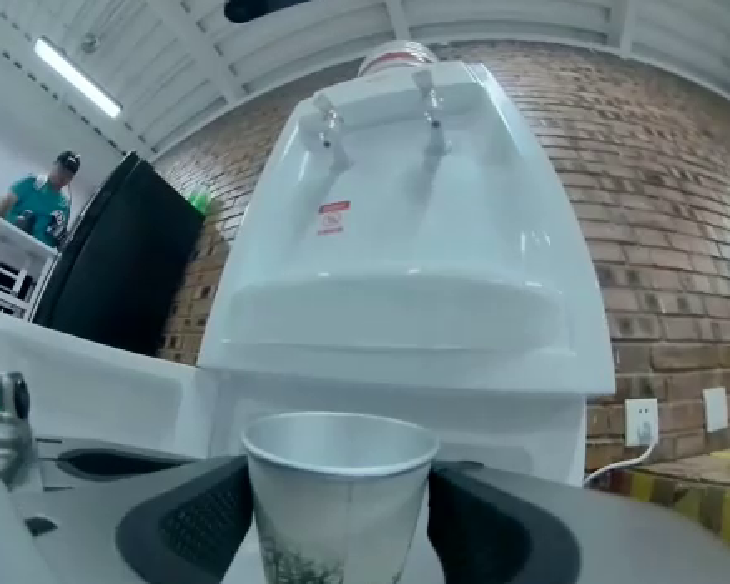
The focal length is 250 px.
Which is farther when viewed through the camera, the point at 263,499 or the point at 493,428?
the point at 493,428

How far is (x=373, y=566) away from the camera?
4.8cm

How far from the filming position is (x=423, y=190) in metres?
0.246

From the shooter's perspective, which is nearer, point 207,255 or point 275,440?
point 275,440

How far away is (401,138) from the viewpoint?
294 millimetres

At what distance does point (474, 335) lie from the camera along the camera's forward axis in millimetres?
127

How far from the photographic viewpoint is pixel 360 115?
12.55 inches

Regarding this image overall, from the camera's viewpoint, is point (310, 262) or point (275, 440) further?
point (310, 262)

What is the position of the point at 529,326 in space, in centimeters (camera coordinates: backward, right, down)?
(-12.2, 8.8, 1.6)

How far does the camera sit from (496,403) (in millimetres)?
144

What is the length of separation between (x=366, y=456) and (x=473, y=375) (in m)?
0.069

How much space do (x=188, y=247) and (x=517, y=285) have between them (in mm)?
1057

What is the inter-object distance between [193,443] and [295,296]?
0.161 m

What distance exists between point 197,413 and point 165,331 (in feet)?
2.542

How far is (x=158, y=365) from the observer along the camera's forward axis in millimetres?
171

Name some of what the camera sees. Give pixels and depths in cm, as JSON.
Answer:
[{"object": "cup", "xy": [335, 524], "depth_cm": 4.8}]

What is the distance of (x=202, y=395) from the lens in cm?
18.1

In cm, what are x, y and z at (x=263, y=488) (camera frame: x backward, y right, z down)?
(-5.4, -2.8, 5.5)
